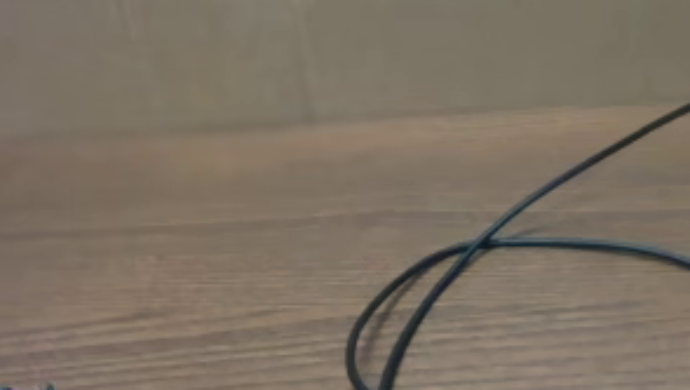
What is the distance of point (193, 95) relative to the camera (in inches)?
26.28

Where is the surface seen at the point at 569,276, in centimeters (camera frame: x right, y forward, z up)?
(12.4, 41.4, -4.5)

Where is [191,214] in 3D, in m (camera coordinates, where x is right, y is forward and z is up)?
(-0.105, 0.545, -0.013)

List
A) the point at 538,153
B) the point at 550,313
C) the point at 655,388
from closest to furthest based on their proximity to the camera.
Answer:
the point at 655,388
the point at 550,313
the point at 538,153

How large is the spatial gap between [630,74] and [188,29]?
14.25 inches

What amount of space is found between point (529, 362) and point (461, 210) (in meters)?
0.149

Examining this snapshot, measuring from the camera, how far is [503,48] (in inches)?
23.43

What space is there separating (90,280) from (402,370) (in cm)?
22.2

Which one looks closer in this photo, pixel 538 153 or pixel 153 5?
pixel 538 153

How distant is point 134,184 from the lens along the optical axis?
0.602 meters

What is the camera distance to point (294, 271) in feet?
1.522

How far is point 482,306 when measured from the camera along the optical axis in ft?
1.327

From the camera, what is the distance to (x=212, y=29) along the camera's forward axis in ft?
2.086

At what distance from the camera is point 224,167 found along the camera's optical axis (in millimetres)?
603

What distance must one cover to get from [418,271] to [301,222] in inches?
4.14

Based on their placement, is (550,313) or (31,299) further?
(31,299)

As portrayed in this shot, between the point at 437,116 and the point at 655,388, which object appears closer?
the point at 655,388

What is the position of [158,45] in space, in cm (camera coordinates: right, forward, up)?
(-15.4, 65.2, 12.6)

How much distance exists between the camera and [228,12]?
0.626 metres

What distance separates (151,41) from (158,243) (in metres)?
0.211

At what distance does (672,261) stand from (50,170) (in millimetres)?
493

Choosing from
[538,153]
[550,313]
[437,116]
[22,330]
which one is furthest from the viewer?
[437,116]

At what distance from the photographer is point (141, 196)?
58.4cm
